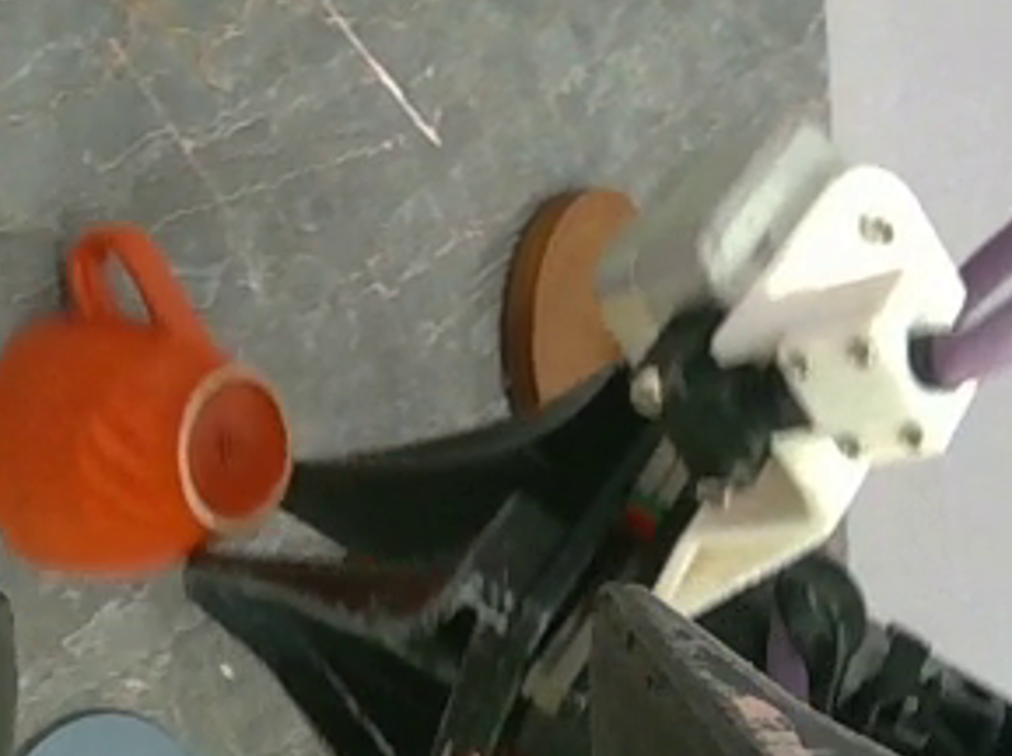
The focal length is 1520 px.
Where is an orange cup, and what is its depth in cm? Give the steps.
Location: (131, 432)
Edges: (30, 330), (200, 543)
Apparent size = sqrt((200 - 30)^2 + (543 - 330)^2) = 273 px
Real size: about 6.5 cm
Distance = focal length * real size / apparent size = 1520 * 6.5 / 273 = 36.2 cm
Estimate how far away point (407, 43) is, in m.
0.481
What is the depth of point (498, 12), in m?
0.519
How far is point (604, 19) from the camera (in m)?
0.578
